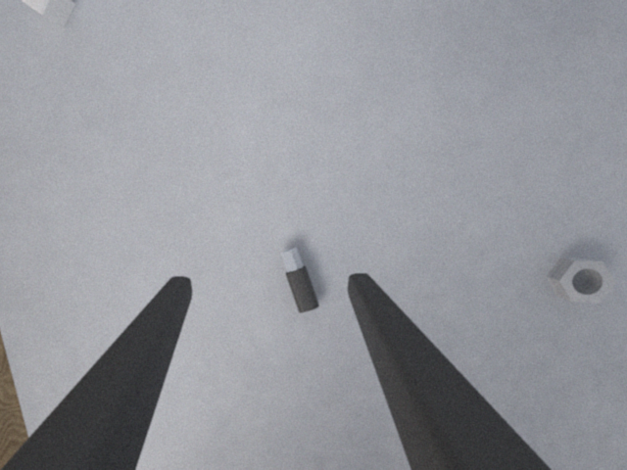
**Question:** Find the depth of the plug at <299, 281>. [cm]
**Answer:** around 22.9 cm

**Question:** Work out how far the spot at <376, 107> is from the camera's viewpoint. [cm]
**Answer:** around 23.1 cm

**Question:** Need depth of the spot at <542, 320> from the camera. [cm]
**Answer:** around 23.5 cm

**Question:** Estimate the distance that separates the plug at <299, 281> and the spot at <56, 258>. [cm]
**Answer:** around 21.5 cm

**Question:** i need the depth for the spot at <174, 76>
[cm]
**Answer:** around 23.7 cm

**Question:** Give me the direct distance from the spot at <52, 154> to the spot at <393, 143>. [cm]
**Answer:** around 27.7 cm

**Question:** Estimate depth: the spot at <56, 258>. [cm]
**Answer:** around 25.3 cm

